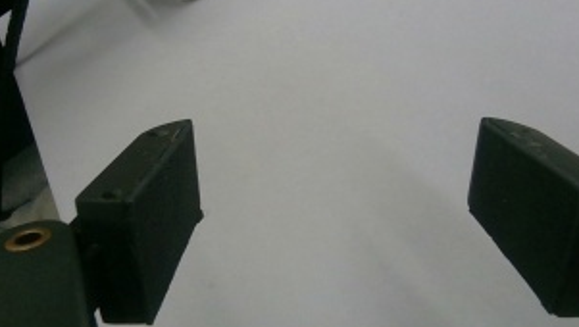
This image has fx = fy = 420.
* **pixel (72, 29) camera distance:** 41.2cm
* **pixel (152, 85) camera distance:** 31.3cm
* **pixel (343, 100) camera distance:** 24.1cm
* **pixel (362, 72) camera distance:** 24.9cm
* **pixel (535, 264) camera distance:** 8.3cm
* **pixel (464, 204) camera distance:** 18.1cm
